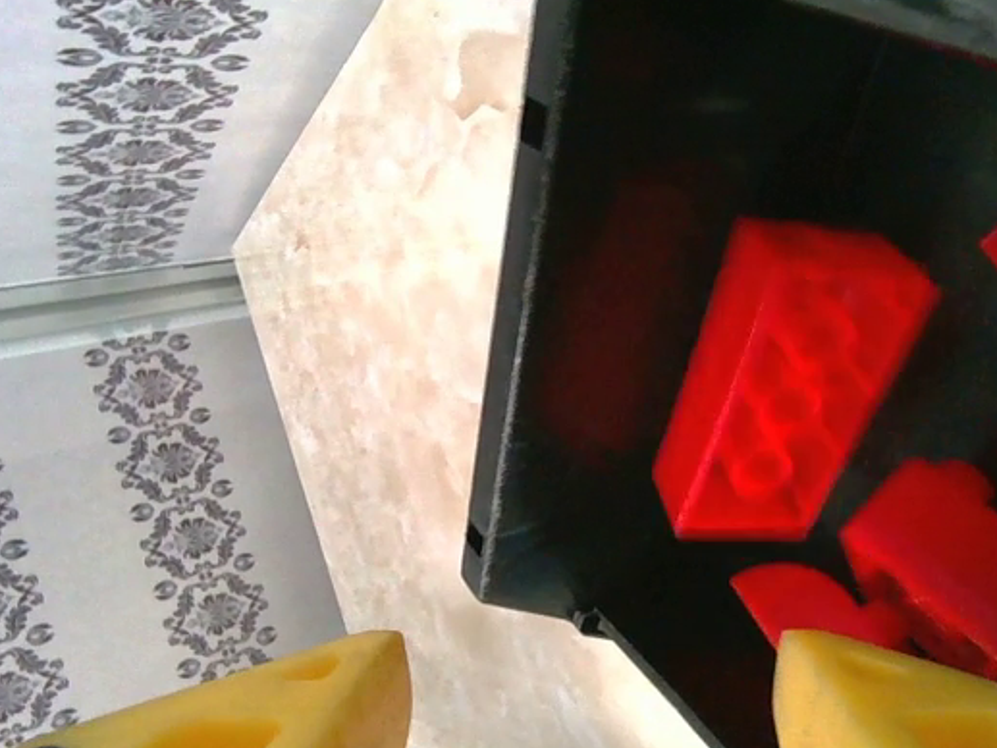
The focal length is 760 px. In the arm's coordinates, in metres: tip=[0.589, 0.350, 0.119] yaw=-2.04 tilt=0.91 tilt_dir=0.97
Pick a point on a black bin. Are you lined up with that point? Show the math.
Black bin: at (533, 295)
Spot straight below the gripper: (887, 507)
Error right in the picture ≈ -0.044 m
Error up in the picture ≈ 0.035 m
Picture right, in the arm's axes = (cos(yaw), sin(yaw)) = (cos(-2.04), sin(-2.04)) = (-0.452, -0.892)
Picture up, in the arm's axes = (-sin(yaw), cos(yaw)) = (0.892, -0.452)
Move = error right × picture right + error up × picture up = -0.044 × (-0.452, -0.892) + 0.035 × (0.892, -0.452) = (0.051, 0.023) m
New position = tip + move = (0.589, 0.350) + (0.051, 0.023) = (0.640, 0.373) m
Length of the move = √(0.051² + 0.023²) = 0.056 m
Lined up (within 0.02 m)? 0.056 ≥ 0.02, so no
